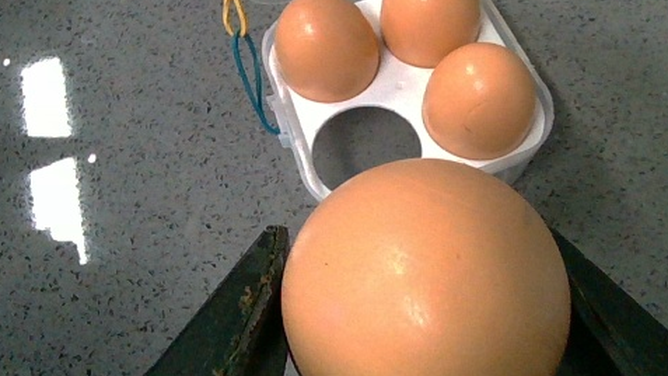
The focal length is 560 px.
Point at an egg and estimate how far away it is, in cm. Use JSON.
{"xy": [423, 302], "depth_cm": 6.8}
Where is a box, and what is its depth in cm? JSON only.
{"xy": [310, 176], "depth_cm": 19.9}
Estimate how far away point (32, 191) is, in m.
0.246
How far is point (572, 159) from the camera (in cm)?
24.1
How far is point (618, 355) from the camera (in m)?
0.068
